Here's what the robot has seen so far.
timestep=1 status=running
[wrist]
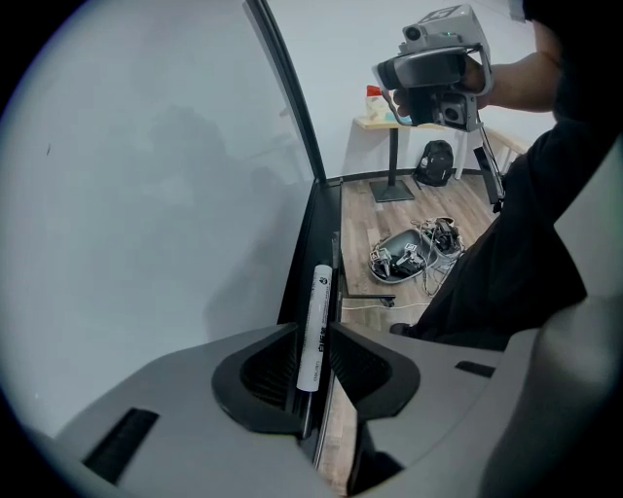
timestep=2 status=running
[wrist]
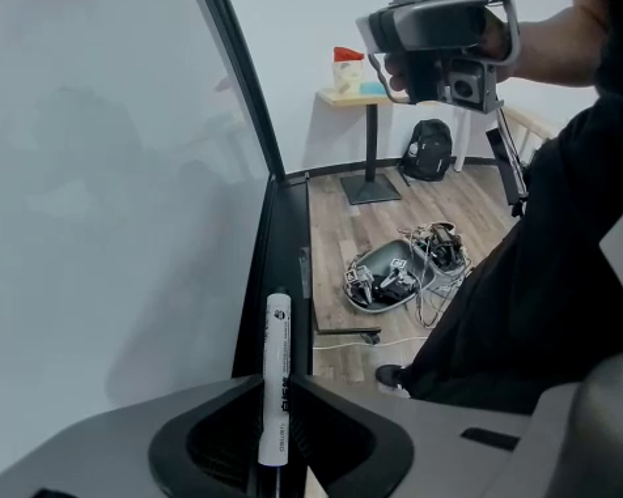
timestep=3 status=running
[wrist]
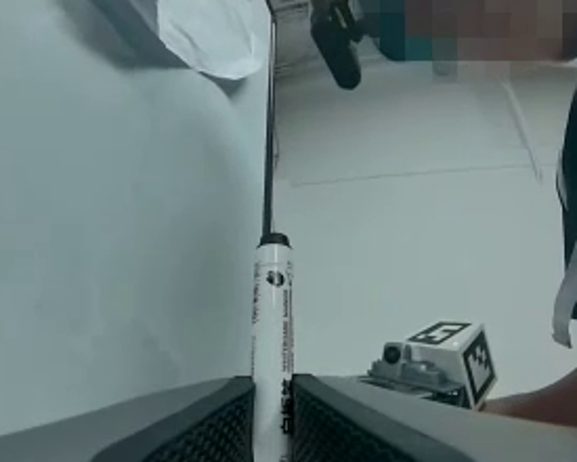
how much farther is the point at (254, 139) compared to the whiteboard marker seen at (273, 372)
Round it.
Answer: The extra depth of the point at (254, 139) over the whiteboard marker seen at (273, 372) is 26cm.
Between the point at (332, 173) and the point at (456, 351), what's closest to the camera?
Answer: In this photo, of the point at (332, 173) and the point at (456, 351), the one closer to the camera is the point at (456, 351).
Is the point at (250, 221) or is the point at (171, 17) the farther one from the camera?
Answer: Given the point at (250, 221) and the point at (171, 17), the farther one from the lens is the point at (250, 221).
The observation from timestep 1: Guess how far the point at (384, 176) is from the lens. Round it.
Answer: From the lens, the point at (384, 176) is about 146cm away.
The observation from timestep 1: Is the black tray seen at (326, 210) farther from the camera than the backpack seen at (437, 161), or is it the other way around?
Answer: Of the black tray seen at (326, 210) and the backpack seen at (437, 161), the more distant from the viewpoint is the backpack.
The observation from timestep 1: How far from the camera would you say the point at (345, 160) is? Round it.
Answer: From where the picture was taken, the point at (345, 160) is about 143cm away.
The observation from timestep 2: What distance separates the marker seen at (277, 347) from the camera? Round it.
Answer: The distance between the lens and the marker seen at (277, 347) is 10cm.
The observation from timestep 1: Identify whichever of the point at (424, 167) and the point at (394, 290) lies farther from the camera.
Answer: Of the point at (424, 167) and the point at (394, 290), the more distant from the viewpoint is the point at (424, 167).
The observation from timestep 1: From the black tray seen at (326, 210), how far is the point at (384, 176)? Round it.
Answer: The vector from the black tray seen at (326, 210) to the point at (384, 176) has a length of 169cm.
